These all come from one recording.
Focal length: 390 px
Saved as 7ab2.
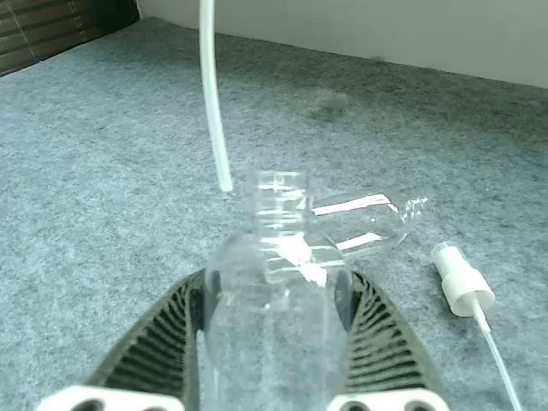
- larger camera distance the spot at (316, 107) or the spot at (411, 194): The spot at (316, 107).
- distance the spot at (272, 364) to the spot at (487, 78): 416 mm.
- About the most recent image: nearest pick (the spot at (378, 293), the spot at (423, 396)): The spot at (423, 396).
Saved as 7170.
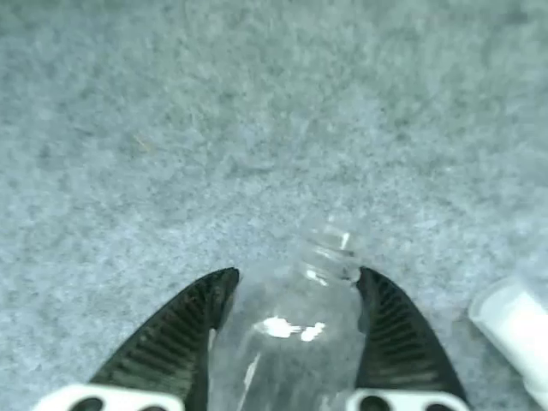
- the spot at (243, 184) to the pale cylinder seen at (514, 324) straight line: 84 mm.
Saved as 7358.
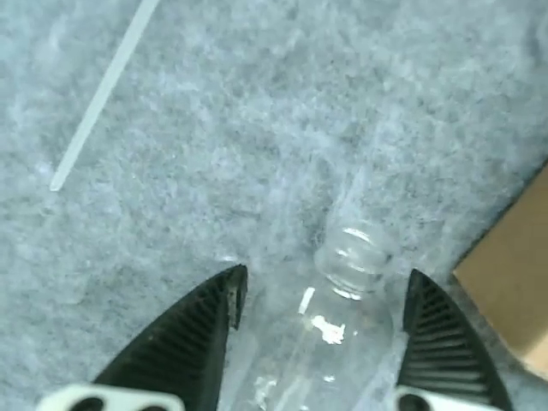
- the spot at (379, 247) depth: 126 mm.
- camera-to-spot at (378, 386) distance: 148 mm.
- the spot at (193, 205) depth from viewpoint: 122 mm.
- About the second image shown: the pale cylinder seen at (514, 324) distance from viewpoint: 98 mm.
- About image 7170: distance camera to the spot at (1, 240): 149 mm.
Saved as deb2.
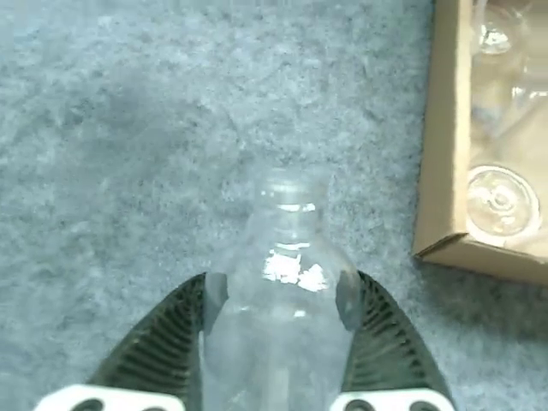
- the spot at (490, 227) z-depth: 168 mm.
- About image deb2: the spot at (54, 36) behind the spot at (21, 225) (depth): 30 mm.
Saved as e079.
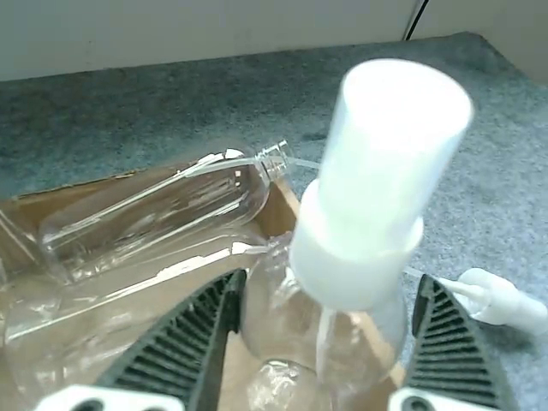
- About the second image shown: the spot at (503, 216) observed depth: 108 mm.
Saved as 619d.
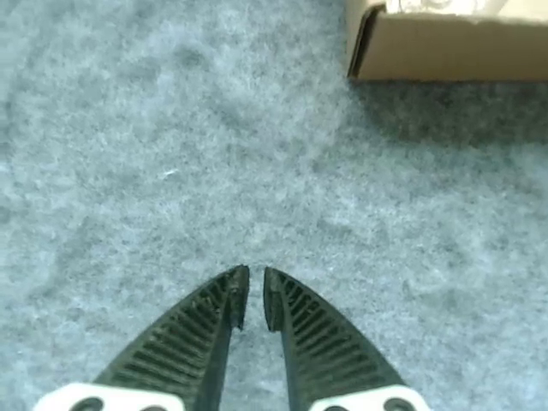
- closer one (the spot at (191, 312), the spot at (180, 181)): The spot at (191, 312).
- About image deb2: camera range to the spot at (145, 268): 163 mm.
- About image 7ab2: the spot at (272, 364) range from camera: 105 mm.
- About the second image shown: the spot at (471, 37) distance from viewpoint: 103 mm.
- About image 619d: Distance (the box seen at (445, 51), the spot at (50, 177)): 144 mm.
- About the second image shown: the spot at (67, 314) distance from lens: 147 mm.
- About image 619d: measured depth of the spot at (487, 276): 133 mm.
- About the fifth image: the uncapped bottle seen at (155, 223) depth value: 190 mm.
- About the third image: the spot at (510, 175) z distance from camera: 116 mm.
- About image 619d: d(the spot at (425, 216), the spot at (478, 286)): 29 mm.
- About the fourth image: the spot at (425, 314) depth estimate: 158 mm.
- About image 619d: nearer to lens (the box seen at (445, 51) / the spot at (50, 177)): The box seen at (445, 51).
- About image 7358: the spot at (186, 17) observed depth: 102 mm.
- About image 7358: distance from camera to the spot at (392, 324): 137 mm.
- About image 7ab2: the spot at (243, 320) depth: 102 mm.
